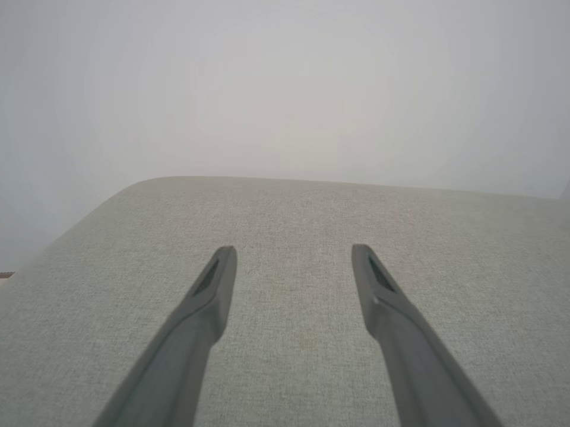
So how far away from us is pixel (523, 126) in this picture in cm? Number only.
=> 63.4
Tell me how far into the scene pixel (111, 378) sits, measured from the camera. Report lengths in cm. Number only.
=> 21.2
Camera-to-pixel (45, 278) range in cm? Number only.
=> 30.5
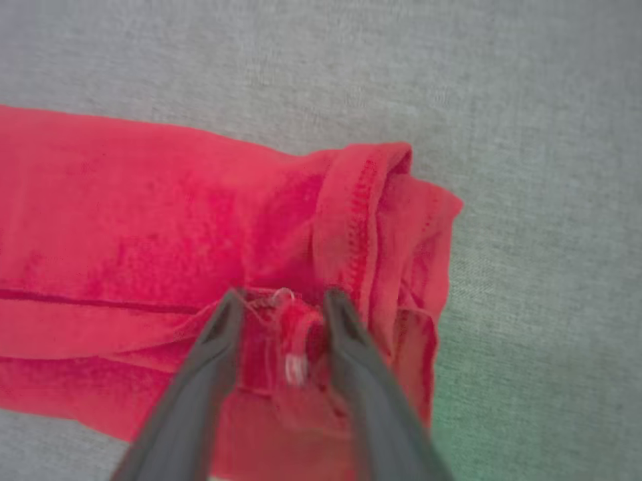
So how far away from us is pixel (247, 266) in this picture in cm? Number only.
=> 10.5
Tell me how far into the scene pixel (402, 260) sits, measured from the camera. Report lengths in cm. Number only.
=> 9.8
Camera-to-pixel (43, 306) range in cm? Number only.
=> 10.5
